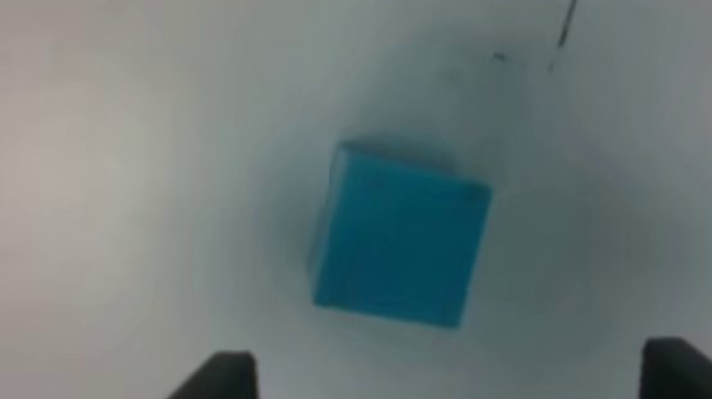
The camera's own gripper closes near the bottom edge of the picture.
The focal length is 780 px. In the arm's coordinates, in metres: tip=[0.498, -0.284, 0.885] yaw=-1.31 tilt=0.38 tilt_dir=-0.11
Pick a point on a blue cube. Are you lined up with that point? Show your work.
Blue cube: pixel (401, 235)
Where the gripper would land: (369, 295)
Error right in the image ~ 0.008 m
Error up in the image ~ 0.014 m
Image right, in the arm's axes = (cos(yaw), sin(yaw)) = (cos(-1.31), sin(-1.31)) = (0.258, -0.966)
Image up, in the arm's axes = (-sin(yaw), cos(yaw)) = (0.966, 0.258)
Move = error right * image right + error up * image up = 0.008 * (0.258, -0.966) + 0.014 * (0.966, 0.258) = (0.016, -0.004) m
Goal = tip + move = (0.498, -0.284) + (0.016, -0.004) = (0.514, -0.288) m
Length of the move = sqrt(0.016**2 + (-0.004)**2) = 0.016 m
Lined up (within 0.02 m)? 0.016 < 0.02, so yes
